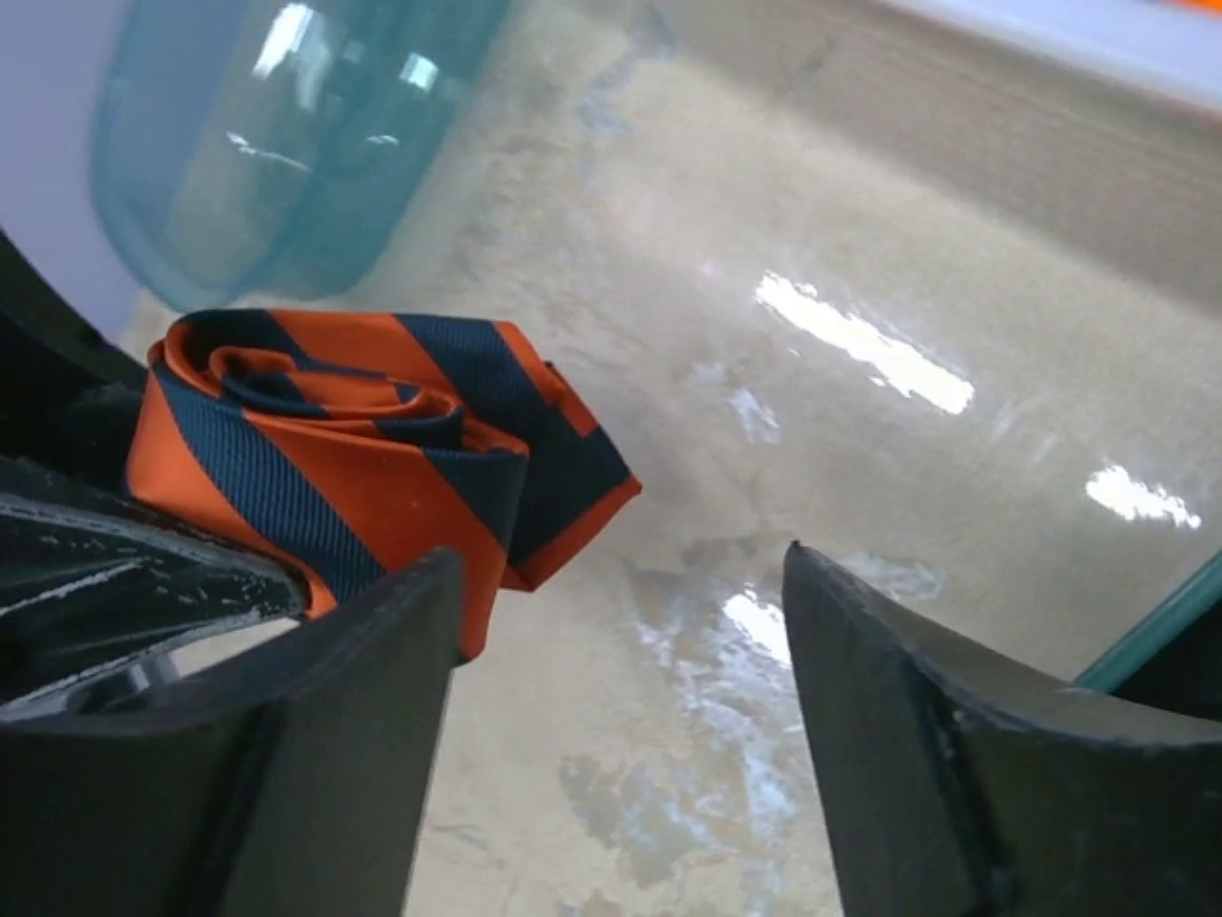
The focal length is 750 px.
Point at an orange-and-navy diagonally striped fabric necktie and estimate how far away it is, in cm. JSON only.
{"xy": [346, 444], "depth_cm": 15.6}
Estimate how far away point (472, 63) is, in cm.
36.8
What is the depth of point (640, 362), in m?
0.305
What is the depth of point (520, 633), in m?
0.326
